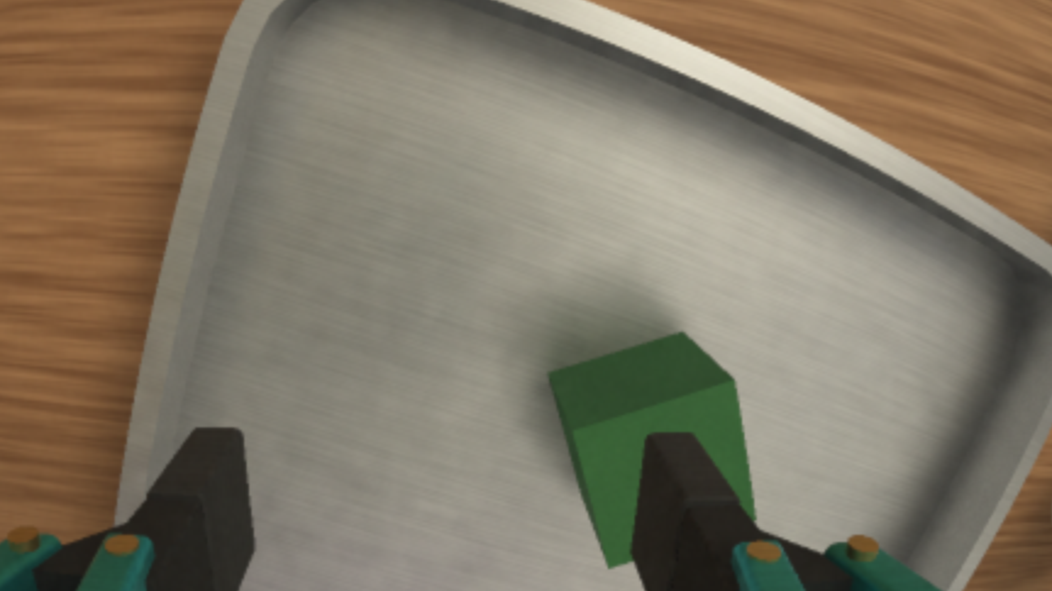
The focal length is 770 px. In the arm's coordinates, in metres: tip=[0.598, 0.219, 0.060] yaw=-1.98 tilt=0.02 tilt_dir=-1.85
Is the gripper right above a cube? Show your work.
Cube: at (635, 406)
Going straight down, the gripper lands at: (438, 350)
Error right in the picture ≈ 0.047 m
Error up in the picture ≈ -0.001 m
Picture right, in the arm's axes = (cos(yaw), sin(yaw)) = (cos(-1.98), sin(-1.98)) = (-0.398, -0.917)
Picture up, in the arm's axes = (-sin(yaw), cos(yaw)) = (0.917, -0.398)
Move = error right * picture right + error up * picture up = 0.047 * (-0.398, -0.917) + (-0.001) * (0.917, -0.398) = (-0.020, -0.043) m
Target = tip + move = (0.598, 0.219) + (-0.020, -0.043) = (0.578, 0.176) m
Distance to move = sqrt((-0.020)^2 + (-0.043)^2) = 0.047 m
Lined up (within 0.02 m)? 0.047 >= 0.02, so no
